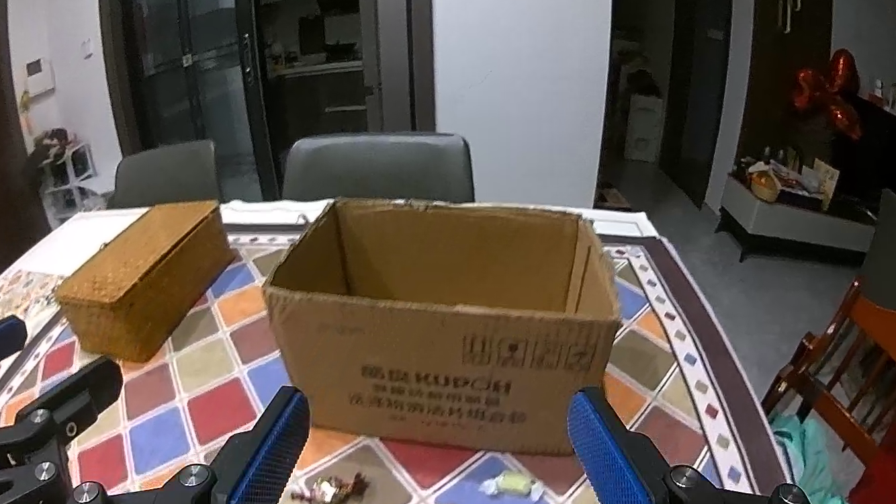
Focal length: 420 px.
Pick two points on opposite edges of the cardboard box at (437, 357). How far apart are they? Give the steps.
True size ≈ 19.7 cm
Opposite edges: (432, 442), (448, 205)
Size in pixels = √((448 - 432)² + (442 - 205)²) = 238 px
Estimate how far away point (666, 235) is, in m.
2.100
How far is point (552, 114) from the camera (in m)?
1.285
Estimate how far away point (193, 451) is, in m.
0.302
